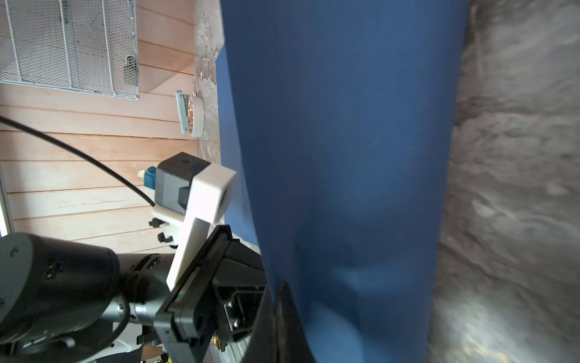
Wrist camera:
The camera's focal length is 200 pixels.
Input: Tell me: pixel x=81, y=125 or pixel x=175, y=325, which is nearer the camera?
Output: Pixel x=175, y=325.
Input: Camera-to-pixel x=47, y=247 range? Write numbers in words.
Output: One hundred twenty-two millimetres.
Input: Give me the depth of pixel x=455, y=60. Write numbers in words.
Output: Eighty-two millimetres.
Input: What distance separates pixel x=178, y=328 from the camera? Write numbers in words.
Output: One hundred twenty-nine millimetres.
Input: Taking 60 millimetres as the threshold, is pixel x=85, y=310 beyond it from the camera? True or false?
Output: True.
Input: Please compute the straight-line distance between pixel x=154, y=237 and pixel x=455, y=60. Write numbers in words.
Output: Seven hundred seventy-nine millimetres.
